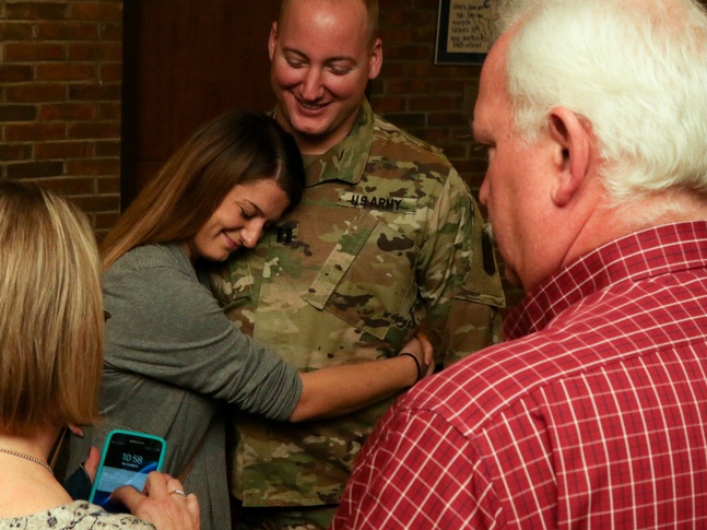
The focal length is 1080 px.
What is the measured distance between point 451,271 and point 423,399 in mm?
1491

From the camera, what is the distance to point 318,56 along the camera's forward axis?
7.85 ft

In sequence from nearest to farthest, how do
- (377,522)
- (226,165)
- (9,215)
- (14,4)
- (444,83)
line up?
1. (377,522)
2. (9,215)
3. (226,165)
4. (14,4)
5. (444,83)

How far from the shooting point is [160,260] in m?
2.18

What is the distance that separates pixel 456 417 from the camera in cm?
102

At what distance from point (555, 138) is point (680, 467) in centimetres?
37

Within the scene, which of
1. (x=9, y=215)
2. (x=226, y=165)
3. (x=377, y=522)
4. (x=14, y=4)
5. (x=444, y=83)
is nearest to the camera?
(x=377, y=522)

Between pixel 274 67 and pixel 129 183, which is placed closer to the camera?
pixel 274 67

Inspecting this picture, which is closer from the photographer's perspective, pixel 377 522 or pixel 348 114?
pixel 377 522

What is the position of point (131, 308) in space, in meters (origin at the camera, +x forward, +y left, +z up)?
(2.13, 0.44, -0.09)

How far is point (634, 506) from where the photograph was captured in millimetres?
1044

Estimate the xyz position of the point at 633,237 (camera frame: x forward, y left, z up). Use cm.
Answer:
(117, -30, 3)

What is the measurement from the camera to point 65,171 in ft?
13.8

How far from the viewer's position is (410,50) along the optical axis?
5.04 metres

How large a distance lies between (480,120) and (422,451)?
1.47 ft

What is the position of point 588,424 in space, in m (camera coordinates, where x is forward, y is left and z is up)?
(1.03, -0.22, -0.15)

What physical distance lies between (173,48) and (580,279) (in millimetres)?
3599

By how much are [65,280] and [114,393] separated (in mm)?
806

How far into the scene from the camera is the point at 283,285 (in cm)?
241

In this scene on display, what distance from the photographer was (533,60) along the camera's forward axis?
47.0 inches

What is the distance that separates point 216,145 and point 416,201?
489 mm

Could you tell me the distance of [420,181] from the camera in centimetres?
249
